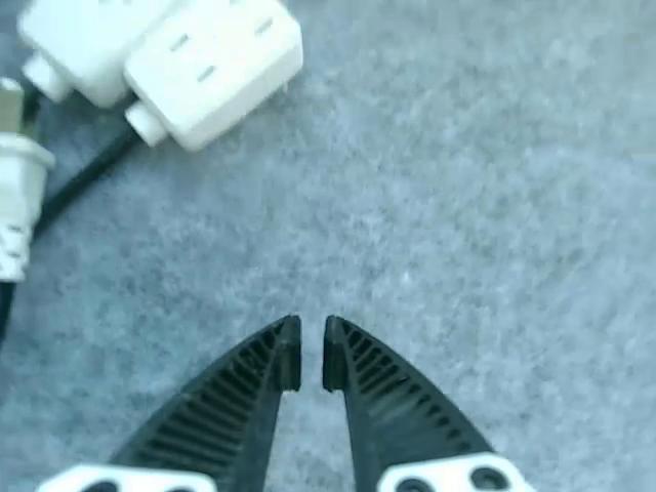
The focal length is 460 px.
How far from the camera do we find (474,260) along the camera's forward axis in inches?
5.93

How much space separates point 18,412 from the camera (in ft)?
0.44

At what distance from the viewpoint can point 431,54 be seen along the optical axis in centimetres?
15.7

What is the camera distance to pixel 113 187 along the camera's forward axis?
0.14 meters

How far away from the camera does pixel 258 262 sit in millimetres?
145

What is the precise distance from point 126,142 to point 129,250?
0.108 feet

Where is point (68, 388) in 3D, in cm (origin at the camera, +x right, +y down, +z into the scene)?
(-7.9, 4.2, 13.6)

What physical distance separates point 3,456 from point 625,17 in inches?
9.72

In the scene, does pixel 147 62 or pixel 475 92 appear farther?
pixel 475 92

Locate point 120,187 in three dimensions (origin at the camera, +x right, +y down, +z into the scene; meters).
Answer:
(-0.067, -0.019, 0.144)

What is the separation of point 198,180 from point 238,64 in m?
0.04

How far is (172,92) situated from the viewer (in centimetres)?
12.7

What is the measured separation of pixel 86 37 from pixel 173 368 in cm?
9.7

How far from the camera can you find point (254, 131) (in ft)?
0.49

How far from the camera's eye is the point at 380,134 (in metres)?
0.15

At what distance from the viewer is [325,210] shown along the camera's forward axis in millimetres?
149

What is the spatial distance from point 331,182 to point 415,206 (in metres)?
0.03

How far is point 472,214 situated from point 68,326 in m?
0.13

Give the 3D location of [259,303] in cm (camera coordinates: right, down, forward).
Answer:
(-2.4, 1.8, 14.4)
